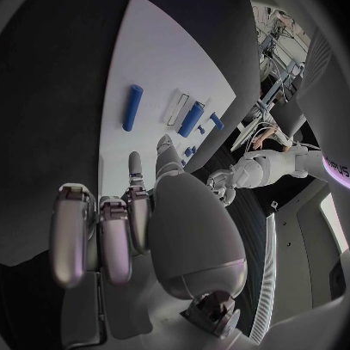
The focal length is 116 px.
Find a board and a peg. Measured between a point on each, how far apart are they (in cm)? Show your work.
Board: at (162, 65), depth ≈ 11.8 cm
Peg: at (132, 108), depth ≈ 12.9 cm
Difference in the image plane ≈ 5.9 cm
Depth difference = 12.9 - 11.8 = 1.1 cm
Total distance = √(difference in the image plane² + depth difference²) = √(5.9² + 1.1²) = 6.0 cm
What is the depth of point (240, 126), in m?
1.244
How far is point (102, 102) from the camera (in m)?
0.115
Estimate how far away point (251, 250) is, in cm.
154.9
